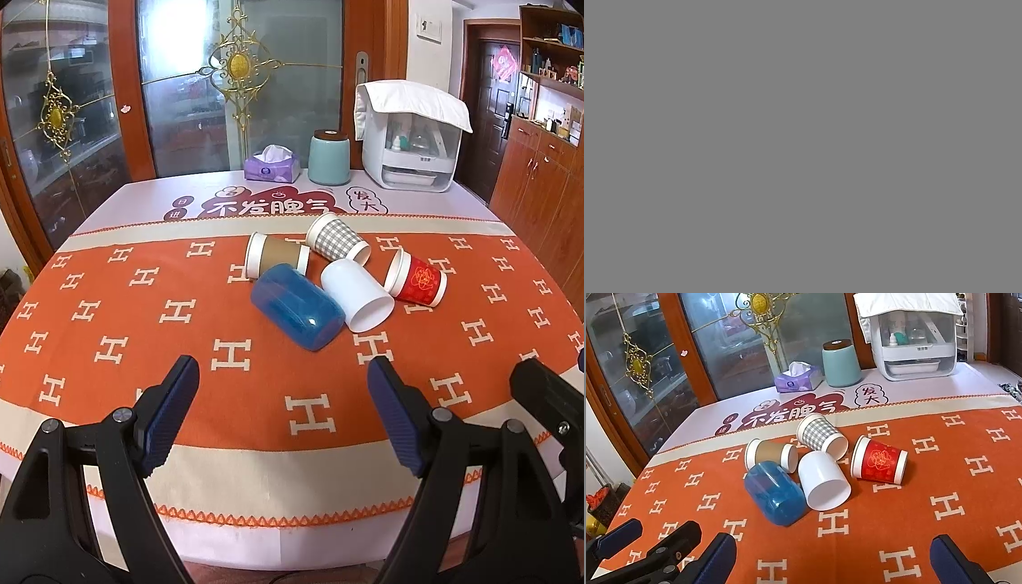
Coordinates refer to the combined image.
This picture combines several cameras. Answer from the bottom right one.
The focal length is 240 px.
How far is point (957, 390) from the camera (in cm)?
57.8
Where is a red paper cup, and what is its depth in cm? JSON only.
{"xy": [879, 461], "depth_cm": 35.3}
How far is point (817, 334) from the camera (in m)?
0.768
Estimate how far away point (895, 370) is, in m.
0.655
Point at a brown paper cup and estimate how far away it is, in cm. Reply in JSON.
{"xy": [770, 455], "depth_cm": 41.7}
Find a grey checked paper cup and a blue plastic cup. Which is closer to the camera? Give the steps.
Grey checked paper cup: at (820, 436), depth ≈ 42.7 cm
Blue plastic cup: at (775, 494), depth ≈ 34.7 cm
Depths: 34.7 < 42.7
Closer to the camera: blue plastic cup
